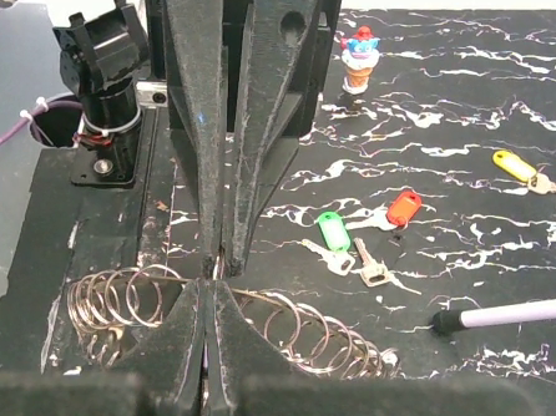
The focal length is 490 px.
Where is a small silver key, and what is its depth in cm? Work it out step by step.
Position in the image: (374, 272)
Opposite edges: (355, 246), (382, 284)
Span in pixels = sqrt((382 - 355)^2 + (284 - 246)^2) = 47 px
Physical span ≈ 4.3 cm
Depth = focal length * physical span / span in pixels = 490 * 4.3 / 47 = 44.8 cm
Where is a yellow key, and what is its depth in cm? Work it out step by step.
Position in the image: (509, 162)
Opposite edges: (495, 152), (532, 177)
Span in pixels = sqrt((532 - 495)^2 + (177 - 152)^2) = 45 px
Physical span ≈ 4.6 cm
Depth = focal length * physical span / span in pixels = 490 * 4.6 / 45 = 50.1 cm
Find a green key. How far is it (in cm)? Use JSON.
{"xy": [332, 227], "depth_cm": 48.4}
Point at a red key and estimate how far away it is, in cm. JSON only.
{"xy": [407, 203], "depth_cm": 50.0}
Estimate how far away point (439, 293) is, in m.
0.444
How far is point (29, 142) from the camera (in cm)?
56.8
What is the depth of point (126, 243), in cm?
48.8
